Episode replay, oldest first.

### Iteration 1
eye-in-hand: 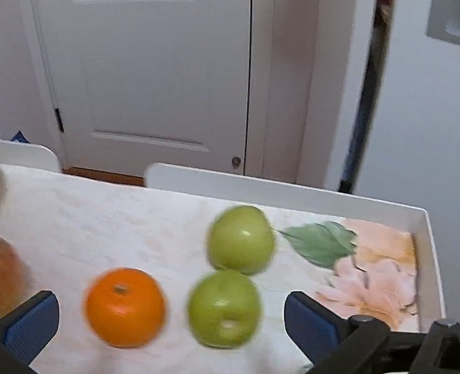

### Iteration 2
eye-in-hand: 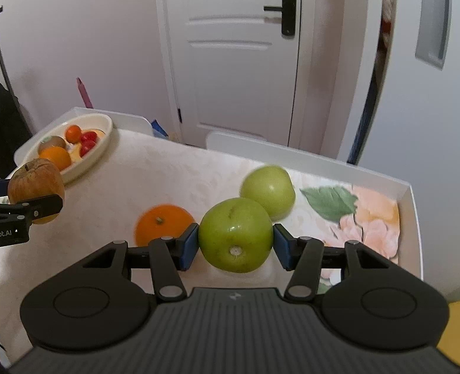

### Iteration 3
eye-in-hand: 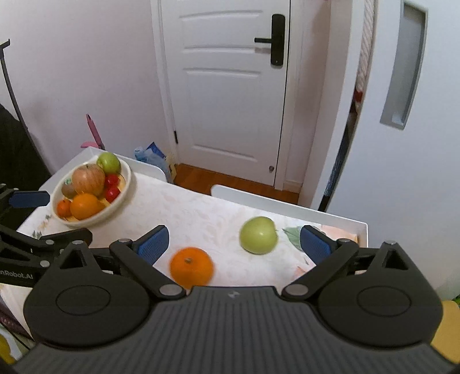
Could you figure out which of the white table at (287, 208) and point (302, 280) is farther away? white table at (287, 208)
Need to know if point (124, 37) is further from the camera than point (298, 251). yes
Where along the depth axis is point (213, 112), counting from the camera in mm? 1301
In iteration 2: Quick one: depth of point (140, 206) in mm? 243
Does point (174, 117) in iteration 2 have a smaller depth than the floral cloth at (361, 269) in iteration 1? no
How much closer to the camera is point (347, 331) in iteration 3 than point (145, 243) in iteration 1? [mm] 301
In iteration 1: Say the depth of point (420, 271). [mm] 308
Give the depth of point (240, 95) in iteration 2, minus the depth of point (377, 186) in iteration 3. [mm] 840
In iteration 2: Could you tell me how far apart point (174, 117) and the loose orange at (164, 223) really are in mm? 1436
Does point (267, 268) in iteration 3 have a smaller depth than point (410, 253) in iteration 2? no
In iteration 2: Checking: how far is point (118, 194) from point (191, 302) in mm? 243
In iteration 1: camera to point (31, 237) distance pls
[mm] 332
